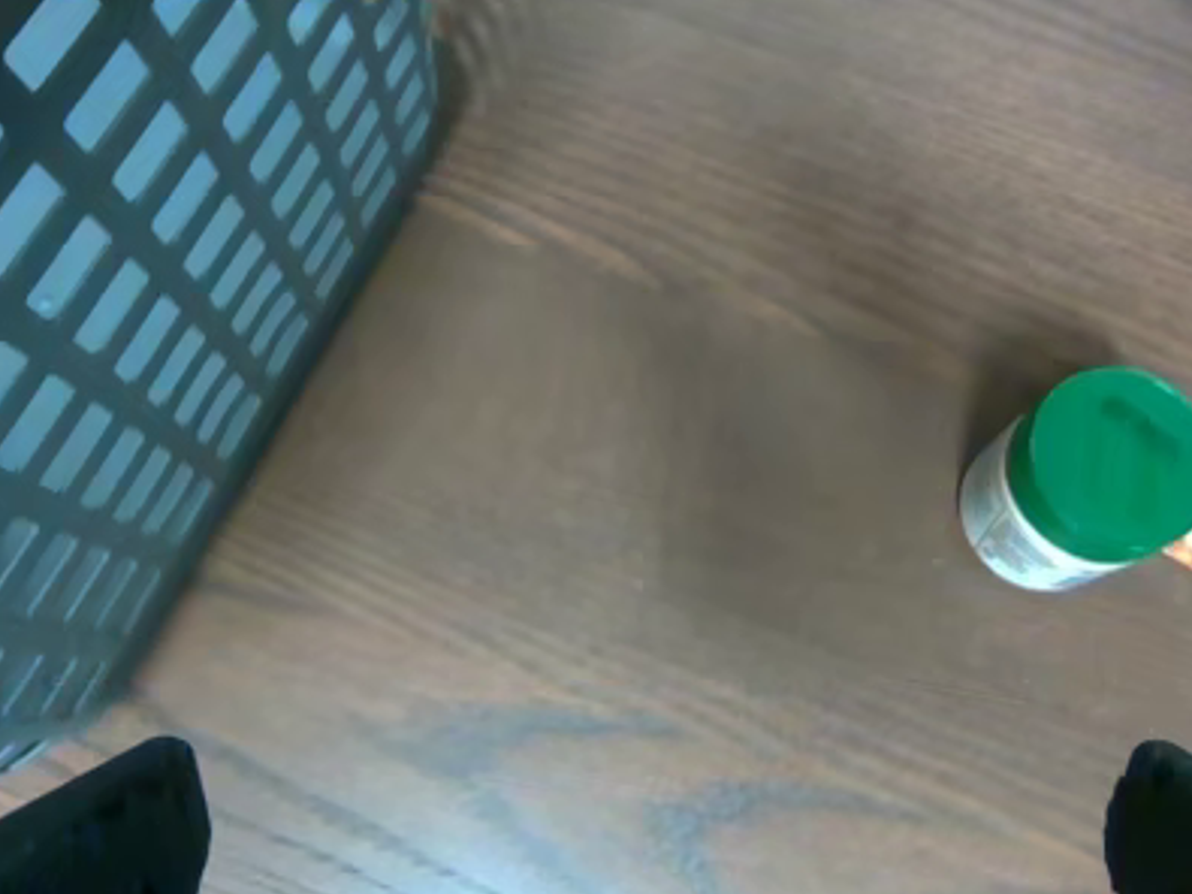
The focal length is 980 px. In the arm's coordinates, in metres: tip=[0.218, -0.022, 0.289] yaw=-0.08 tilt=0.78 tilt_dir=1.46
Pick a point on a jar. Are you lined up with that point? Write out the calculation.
Jar: pixel (1087, 490)
Spot straight below the gripper: (622, 783)
Gap right in the image ≈ 0.155 m
Gap up in the image ≈ 0.095 m
Image right, in the arm's axes = (cos(yaw), sin(yaw)) = (cos(-0.08), sin(-0.08)) = (0.997, -0.080)
Image up, in the arm's axes = (-sin(yaw), cos(yaw)) = (0.080, 0.997)
Move = gap right * image right + gap up * image up = 0.155 * (0.997, -0.080) + 0.095 * (0.080, 0.997) = (0.162, 0.082) m
Goal = tip + move = (0.218, -0.022) + (0.162, 0.082) = (0.380, 0.060) m
Length of the move = sqrt(0.162^2 + 0.082^2) = 0.182 m
Lined up (within 0.02 m)? 0.182 >= 0.02, so no
